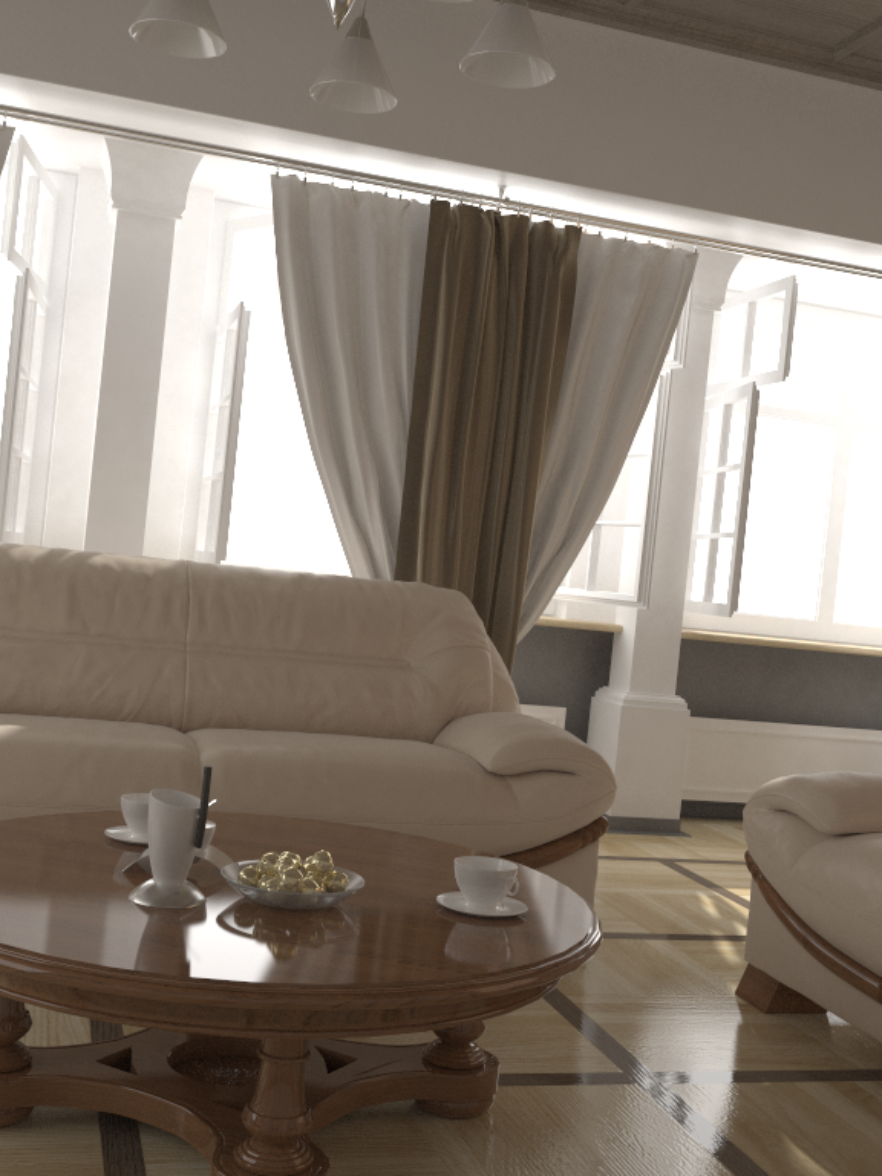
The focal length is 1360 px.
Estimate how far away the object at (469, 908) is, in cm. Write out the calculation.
Edges: (436, 901), (528, 910)
Actual size ~ 14.9 cm
Apparent size = sqrt((528 - 436)**2 + (910 - 901)**2) = 92 px
Distance = focal length * actual size / apparent size = 1360 * 14.9 / 92 = 220.3 cm
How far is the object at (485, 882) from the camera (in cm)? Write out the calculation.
Edges: (455, 879), (517, 879)
Actual size ~ 10.1 cm
Apparent size = 517 - 455 = 62 px
Distance = focal length * actual size / apparent size = 1360 * 10.1 / 62 = 221.5 cm
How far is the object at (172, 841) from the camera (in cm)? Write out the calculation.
Edges: (185, 792), (163, 909)
Actual size ~ 18.3 cm
Apparent size = sqrt((185 - 163)**2 + (909 - 792)**2) = 119 px
Distance = focal length * actual size / apparent size = 1360 * 18.3 / 119 = 209.1 cm
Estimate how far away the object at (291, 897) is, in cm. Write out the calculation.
Edges: (221, 872), (362, 888)
Actual size ~ 22.4 cm
Apparent size = sqrt((362 - 221)**2 + (888 - 872)**2) = 142 px
Distance = focal length * actual size / apparent size = 1360 * 22.4 / 142 = 214.5 cm
